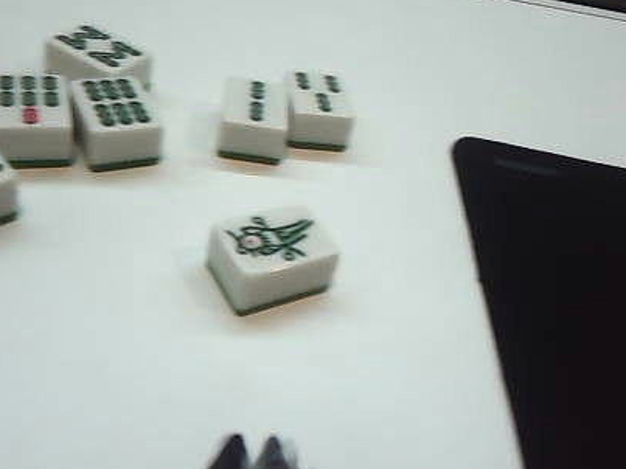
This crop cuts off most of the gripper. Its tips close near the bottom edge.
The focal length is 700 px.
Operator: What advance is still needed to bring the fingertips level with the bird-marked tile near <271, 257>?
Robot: Looks like 0.156 m.
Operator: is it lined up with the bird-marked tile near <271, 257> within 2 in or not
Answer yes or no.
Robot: no
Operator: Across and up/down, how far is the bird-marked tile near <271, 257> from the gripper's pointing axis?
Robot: It's 0.011 m left and 0.075 m down.
